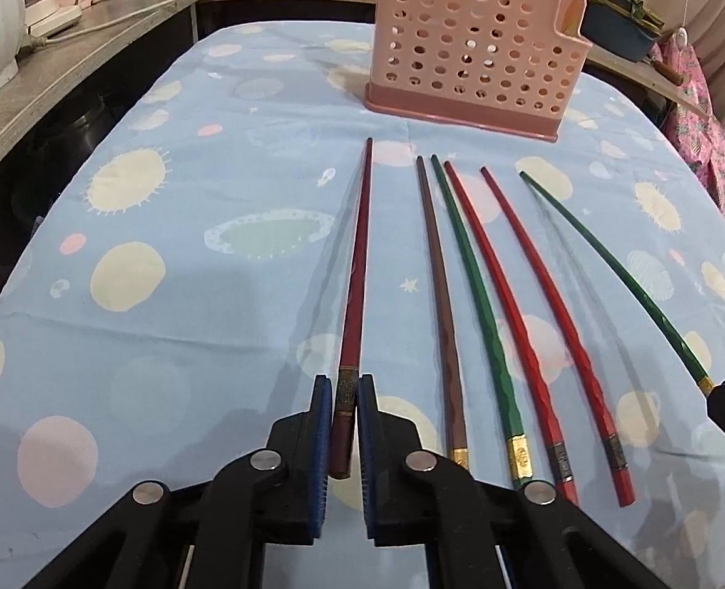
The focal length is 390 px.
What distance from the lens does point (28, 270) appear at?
0.177m

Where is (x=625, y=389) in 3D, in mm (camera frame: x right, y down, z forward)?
(149, 54, 177)

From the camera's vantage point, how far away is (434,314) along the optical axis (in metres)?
0.192

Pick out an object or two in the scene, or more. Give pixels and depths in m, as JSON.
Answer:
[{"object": "pink perforated utensil holder", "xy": [474, 49], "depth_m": 0.247}, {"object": "green chopstick", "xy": [481, 305], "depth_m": 0.195}, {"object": "brown chopstick", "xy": [440, 286], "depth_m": 0.200}, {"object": "blue planet-print tablecloth", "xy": [168, 330], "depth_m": 0.170}, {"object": "dark red chopstick", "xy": [359, 255], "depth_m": 0.206}]

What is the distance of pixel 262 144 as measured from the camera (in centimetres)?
25.9

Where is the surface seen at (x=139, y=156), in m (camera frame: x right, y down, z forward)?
(-0.168, -0.104, 0.243)

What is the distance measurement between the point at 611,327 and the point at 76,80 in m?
0.455

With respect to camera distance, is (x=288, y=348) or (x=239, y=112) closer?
(x=288, y=348)

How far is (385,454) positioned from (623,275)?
22.2cm

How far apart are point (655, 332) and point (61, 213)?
0.415 m

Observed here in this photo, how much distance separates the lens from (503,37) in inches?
9.22

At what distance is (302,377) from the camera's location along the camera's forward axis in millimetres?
167

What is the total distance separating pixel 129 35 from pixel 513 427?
0.475m

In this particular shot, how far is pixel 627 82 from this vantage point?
617mm

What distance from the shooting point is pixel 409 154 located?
0.267 meters

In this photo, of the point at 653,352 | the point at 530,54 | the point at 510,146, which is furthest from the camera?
the point at 510,146

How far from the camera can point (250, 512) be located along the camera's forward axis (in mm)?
61

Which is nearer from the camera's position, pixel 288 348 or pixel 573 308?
pixel 288 348
